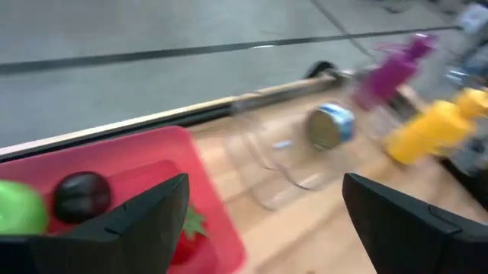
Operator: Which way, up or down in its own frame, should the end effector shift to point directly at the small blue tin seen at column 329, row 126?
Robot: To aim directly at the small blue tin seen at column 329, row 126, the end effector must shift, in its own frame, down.
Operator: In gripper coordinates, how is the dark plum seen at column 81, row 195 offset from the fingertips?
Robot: 7.2 in left, 3.4 in down and 4.9 in forward in the gripper frame.
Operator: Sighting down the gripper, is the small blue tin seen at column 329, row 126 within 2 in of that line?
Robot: No
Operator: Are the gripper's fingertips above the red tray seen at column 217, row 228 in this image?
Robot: Yes.
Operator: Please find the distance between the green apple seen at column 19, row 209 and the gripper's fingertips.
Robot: About 9.5 in.
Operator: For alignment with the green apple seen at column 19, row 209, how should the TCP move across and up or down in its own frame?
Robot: Aligning the claw with the green apple seen at column 19, row 209 in the tool frame takes 8.4 in left and 3.1 in down.
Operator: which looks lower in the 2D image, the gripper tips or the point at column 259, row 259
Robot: In the 2D image, the point at column 259, row 259 appears lower than the gripper tips.
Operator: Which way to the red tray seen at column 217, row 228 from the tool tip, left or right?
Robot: Left.
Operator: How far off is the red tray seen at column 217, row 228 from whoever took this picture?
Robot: Approximately 11.5 in.
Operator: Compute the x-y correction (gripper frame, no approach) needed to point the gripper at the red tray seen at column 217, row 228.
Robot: The in-plane displacement from the gripper axis to the red tray seen at column 217, row 228 amounts to 1.7 in left and 5.7 in down.
